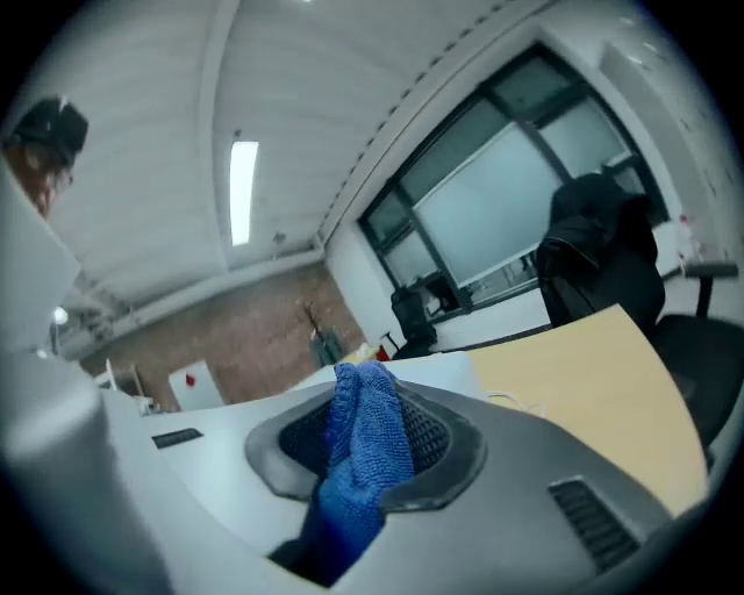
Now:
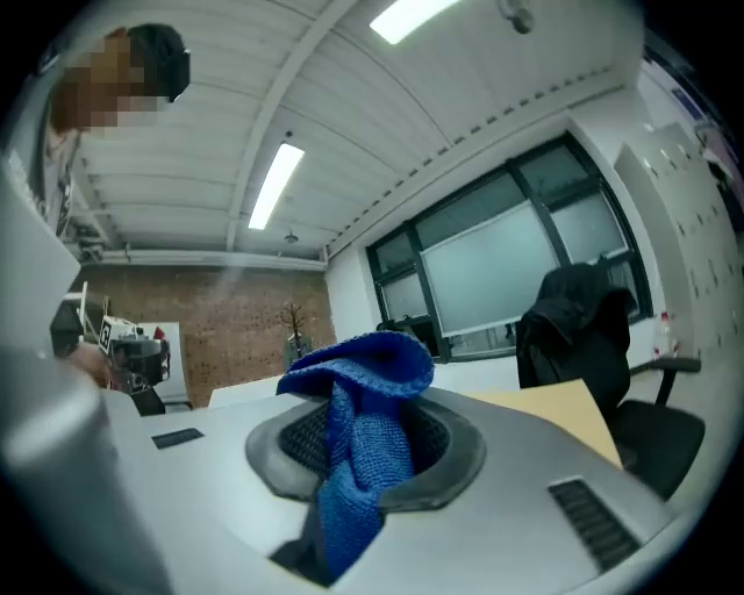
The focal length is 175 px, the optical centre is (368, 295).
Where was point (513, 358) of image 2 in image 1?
[537, 291]
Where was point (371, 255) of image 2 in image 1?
[364, 226]
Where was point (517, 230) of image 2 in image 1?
[508, 156]
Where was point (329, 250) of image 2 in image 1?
[321, 236]
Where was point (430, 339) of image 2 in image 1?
[448, 294]
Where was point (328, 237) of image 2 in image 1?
[316, 223]
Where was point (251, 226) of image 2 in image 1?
[236, 241]
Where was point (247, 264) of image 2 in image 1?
[247, 279]
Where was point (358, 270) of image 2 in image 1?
[356, 246]
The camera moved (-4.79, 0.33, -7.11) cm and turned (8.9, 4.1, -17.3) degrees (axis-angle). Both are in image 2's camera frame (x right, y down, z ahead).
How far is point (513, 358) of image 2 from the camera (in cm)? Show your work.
Same point in image 1: (537, 291)
Lens distortion: too large to triangulate
Depth ≈ 164.0 cm
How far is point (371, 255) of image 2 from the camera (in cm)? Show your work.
Same point in image 1: (364, 226)
Lens distortion: small
Corrected for the turn = (364, 226) rotated by (-8.9, -4.1, 17.3) degrees = (368, 255)
Disparity in x = 368 - 371 = -3 px, too small to triangulate
Depth ≈ 332.2 cm
